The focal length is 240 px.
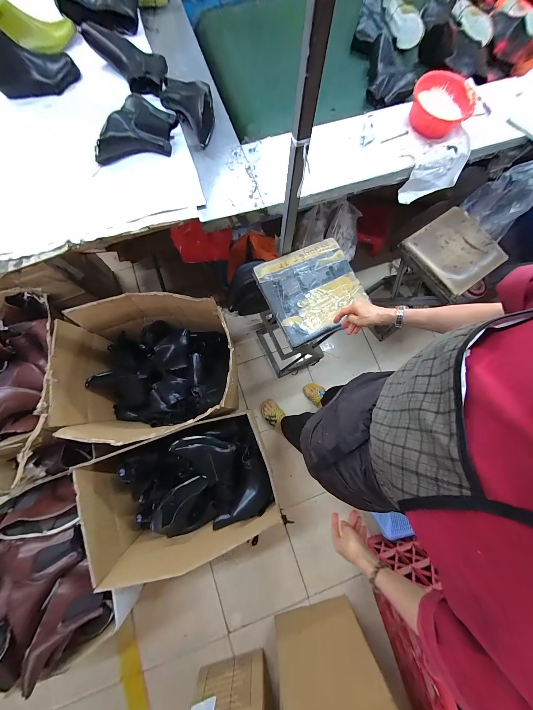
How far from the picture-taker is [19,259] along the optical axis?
0.657 meters

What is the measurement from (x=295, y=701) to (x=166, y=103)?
194.3 cm

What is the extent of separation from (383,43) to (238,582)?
232.3 cm

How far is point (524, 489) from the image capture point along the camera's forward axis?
156 millimetres

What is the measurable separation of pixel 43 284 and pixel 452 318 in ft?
4.825

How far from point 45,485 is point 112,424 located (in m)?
0.282

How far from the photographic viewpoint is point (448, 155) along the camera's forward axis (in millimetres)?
794

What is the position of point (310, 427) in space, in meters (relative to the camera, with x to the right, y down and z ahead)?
(0.128, 0.209, 0.696)

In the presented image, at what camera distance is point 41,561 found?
781mm

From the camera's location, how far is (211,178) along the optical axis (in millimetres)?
741

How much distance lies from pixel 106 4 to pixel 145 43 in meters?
0.124

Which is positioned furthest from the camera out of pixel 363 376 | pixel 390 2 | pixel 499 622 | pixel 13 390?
pixel 390 2

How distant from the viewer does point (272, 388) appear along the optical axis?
4.567ft

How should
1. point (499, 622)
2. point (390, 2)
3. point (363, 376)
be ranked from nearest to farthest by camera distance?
1. point (499, 622)
2. point (363, 376)
3. point (390, 2)

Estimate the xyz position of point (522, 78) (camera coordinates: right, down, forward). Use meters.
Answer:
(0.906, -0.980, 0.855)

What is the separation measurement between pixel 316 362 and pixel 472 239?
2.775 ft

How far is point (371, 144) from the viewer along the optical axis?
77.9cm

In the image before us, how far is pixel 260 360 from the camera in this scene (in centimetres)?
142.1

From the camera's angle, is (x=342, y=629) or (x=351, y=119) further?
(x=342, y=629)

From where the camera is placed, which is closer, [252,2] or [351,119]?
[351,119]

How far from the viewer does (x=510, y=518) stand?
0.158 m

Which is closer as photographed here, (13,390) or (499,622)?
(499,622)

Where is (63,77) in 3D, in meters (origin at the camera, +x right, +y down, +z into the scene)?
(-0.658, -0.899, 0.781)
